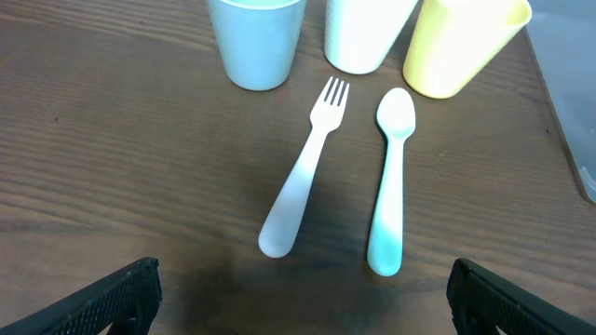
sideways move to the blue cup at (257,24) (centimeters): left: 3
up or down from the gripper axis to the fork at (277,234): down
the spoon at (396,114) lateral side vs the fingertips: right
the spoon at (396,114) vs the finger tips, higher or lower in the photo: higher
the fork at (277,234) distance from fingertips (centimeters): 10
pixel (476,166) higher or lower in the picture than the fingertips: higher
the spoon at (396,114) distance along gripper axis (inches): 7
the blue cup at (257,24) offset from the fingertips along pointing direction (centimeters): 15
